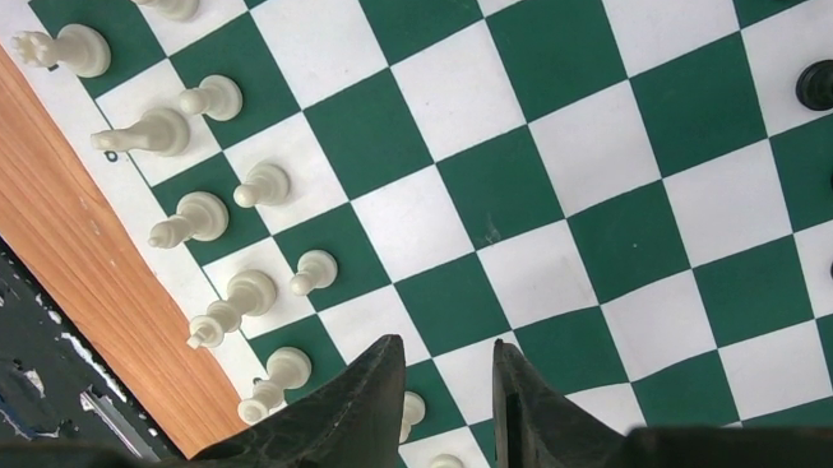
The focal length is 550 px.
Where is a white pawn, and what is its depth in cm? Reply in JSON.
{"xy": [287, 362], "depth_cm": 23.5}
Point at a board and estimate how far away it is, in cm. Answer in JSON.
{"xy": [558, 156], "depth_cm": 19.7}
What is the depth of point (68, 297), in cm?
24.6
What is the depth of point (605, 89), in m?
0.187
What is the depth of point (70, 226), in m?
0.232
